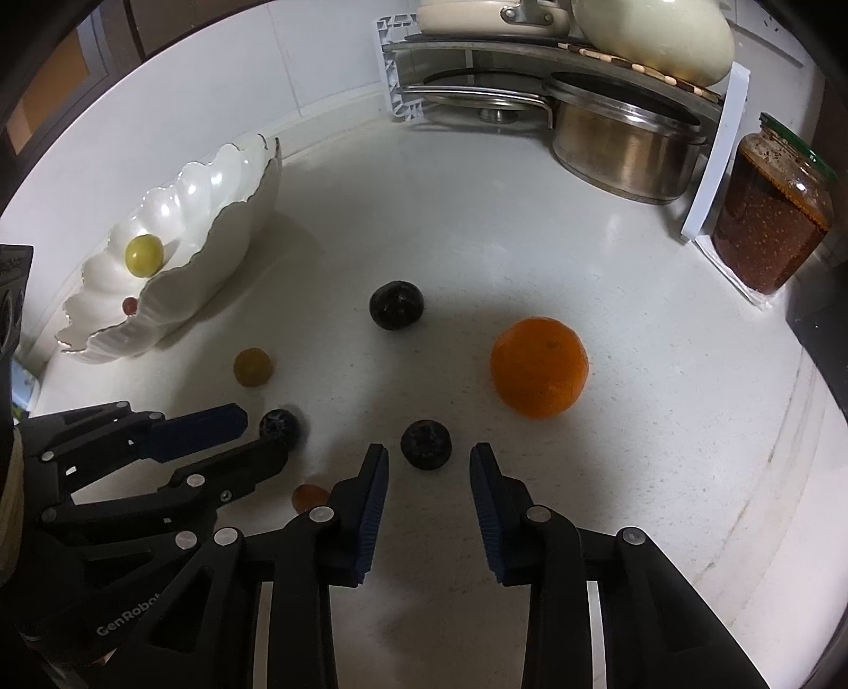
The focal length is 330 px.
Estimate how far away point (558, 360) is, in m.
0.12
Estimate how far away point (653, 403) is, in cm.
14.2
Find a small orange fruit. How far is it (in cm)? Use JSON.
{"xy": [540, 362], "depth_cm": 12.6}
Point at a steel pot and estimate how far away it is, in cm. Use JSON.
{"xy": [623, 137], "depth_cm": 18.4}
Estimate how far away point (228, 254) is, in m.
0.18
